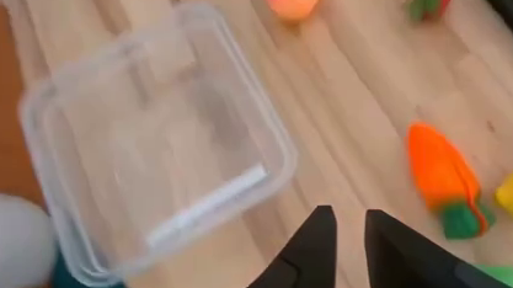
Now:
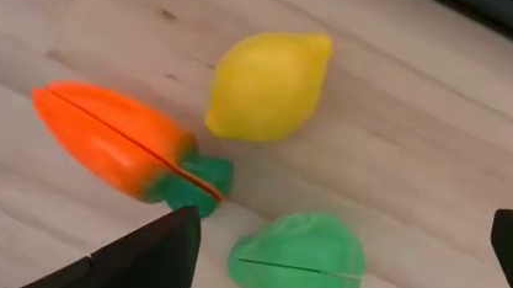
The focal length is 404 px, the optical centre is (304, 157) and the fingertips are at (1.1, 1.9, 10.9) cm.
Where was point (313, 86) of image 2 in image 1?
out of view
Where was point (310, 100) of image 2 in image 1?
out of view
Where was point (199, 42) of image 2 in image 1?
[500, 150]
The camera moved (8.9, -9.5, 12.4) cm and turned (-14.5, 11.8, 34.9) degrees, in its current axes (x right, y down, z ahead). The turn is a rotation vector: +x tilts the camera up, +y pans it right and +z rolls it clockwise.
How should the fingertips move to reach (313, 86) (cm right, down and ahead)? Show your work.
Same point in image 1: out of view, so can't triangulate
Estimated depth ≈ 16.2 cm
Right of the camera = (x - centre x) * depth / focal length = (313 - 304) * 16.2 / 404 = 0.4 cm
Down from the camera = (y - centre y) * depth / focal length = (86 - 157) * 16.2 / 404 = -2.8 cm
From the fingertips = (right, down, depth) - fingertips = (0.4, -2.8, 16.2) - (1.1, 1.9, 10.9) = (-0.7, -4.7, 5.3) cm
If I closed now, would that point be between the fingertips? no
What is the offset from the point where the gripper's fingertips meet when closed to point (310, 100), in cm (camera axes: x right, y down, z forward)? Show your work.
Same point in image 1: out of view, so can't triangulate
Estimated depth ≈ 16.3 cm
Right of the camera = (x - centre x) * depth / focal length = (310 - 304) * 16.3 / 404 = 0.2 cm
Down from the camera = (y - centre y) * depth / focal length = (100 - 157) * 16.3 / 404 = -2.3 cm
From the fingertips = (right, down, depth) - fingertips = (0.2, -2.3, 16.3) - (1.1, 1.9, 10.9) = (-0.9, -4.2, 5.4) cm
If I closed now, would that point be between the fingertips? no
